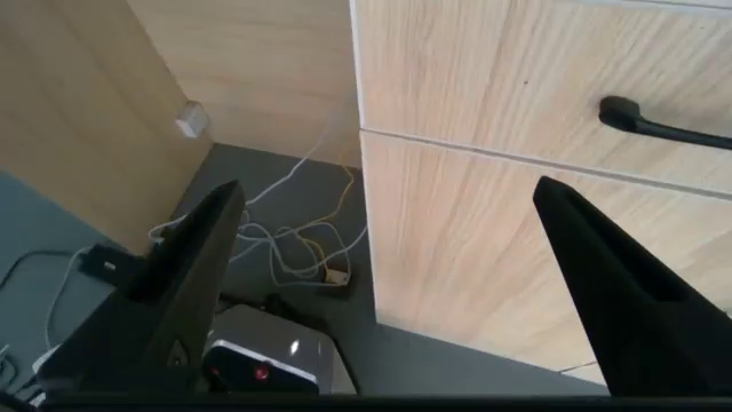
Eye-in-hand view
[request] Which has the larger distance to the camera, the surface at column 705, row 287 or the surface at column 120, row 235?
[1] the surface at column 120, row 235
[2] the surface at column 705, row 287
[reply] [1]
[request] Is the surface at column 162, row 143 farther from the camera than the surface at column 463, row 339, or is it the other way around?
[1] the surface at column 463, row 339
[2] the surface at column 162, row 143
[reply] [2]
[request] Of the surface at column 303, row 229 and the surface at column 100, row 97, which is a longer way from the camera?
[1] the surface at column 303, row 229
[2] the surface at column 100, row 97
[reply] [1]
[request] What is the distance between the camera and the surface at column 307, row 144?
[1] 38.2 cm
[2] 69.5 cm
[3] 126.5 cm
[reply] [3]
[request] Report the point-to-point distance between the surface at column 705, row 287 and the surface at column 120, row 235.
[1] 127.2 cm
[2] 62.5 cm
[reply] [1]
